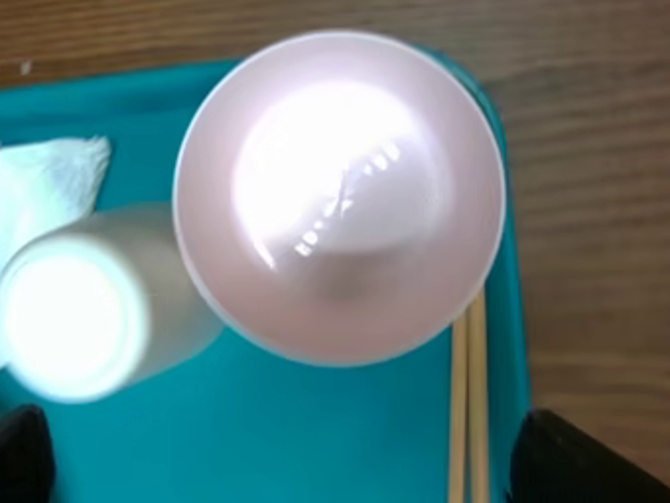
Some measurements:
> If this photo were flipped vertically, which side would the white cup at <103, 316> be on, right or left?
left
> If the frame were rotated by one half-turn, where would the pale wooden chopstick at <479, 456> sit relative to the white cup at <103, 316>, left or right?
left
